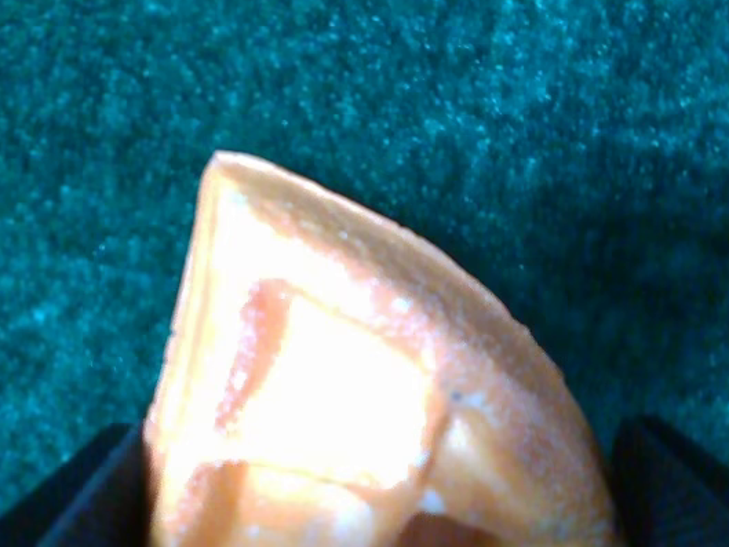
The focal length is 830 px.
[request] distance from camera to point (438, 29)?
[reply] About 0.116 m
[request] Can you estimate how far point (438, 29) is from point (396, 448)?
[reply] About 0.058 m
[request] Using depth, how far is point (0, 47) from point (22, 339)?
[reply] About 0.041 m
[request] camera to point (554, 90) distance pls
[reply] About 0.120 m
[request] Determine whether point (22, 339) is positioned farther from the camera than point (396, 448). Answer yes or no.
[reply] Yes
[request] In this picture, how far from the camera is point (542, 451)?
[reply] About 0.096 m
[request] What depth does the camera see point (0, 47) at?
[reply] About 0.112 m
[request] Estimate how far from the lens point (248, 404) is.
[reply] About 0.093 m
